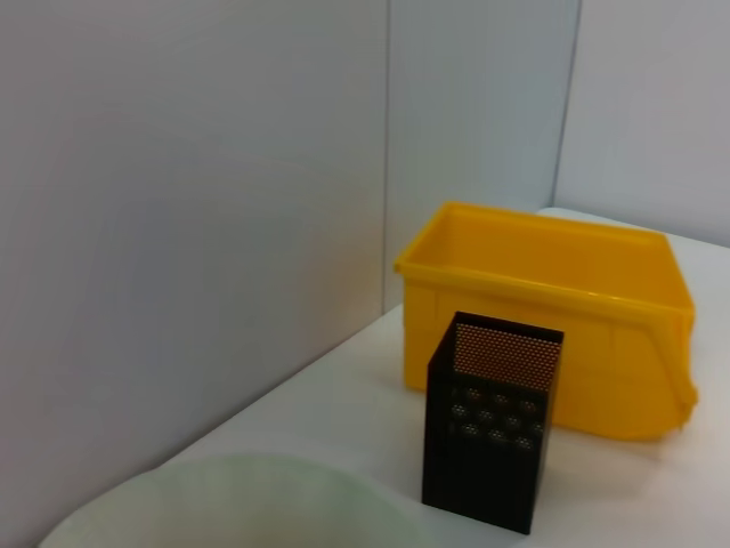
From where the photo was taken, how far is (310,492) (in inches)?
16.38

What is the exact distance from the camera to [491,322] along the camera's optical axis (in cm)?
46.8

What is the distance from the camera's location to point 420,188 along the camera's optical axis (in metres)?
0.68

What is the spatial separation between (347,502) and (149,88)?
0.873 feet

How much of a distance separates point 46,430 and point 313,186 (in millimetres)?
256

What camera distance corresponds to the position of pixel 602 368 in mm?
495

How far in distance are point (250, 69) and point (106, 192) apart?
129 mm

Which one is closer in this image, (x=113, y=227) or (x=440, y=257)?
(x=113, y=227)

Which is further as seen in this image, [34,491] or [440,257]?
[440,257]

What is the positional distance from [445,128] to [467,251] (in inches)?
5.36

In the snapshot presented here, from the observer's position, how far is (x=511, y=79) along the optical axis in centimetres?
77.1

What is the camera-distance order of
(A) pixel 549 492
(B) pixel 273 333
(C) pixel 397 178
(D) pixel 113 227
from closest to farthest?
(D) pixel 113 227
(A) pixel 549 492
(B) pixel 273 333
(C) pixel 397 178

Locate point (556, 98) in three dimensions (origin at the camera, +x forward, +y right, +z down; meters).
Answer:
(0.884, 0.251, -0.226)

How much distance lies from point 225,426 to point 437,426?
0.18 meters

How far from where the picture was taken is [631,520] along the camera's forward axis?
45.7 cm

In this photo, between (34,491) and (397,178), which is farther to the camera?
(397,178)

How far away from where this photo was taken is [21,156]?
0.36 meters

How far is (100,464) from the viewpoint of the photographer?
1.511 feet

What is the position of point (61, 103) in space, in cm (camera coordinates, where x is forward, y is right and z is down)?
(36.6, -15.5, -9.1)

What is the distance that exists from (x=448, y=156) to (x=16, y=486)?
482 mm

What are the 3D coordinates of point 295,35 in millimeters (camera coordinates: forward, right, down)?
(485, -43, -168)

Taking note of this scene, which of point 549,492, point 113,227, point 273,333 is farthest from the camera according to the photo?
point 273,333

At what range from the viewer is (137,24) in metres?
0.39
